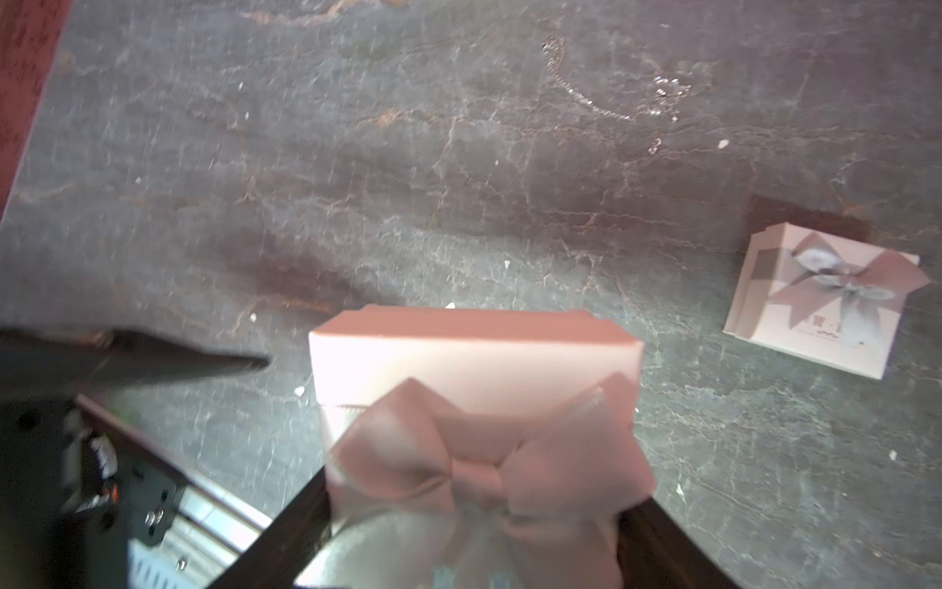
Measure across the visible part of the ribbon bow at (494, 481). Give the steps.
Actual size: about 7.0 cm
Edge pixels: (328, 481), (654, 481)
Size in the image = 654 - 328 = 326 px
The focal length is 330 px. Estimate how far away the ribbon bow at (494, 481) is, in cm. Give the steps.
Depth = focal length * actual size / size in the image = 330 * 7.0 / 326 = 7.1 cm
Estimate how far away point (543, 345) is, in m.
0.07
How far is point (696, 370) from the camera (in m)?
0.25
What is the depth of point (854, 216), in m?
0.23
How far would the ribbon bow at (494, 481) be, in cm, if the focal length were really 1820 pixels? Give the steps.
Depth = focal length * actual size / size in the image = 1820 * 7.0 / 326 = 39.1 cm
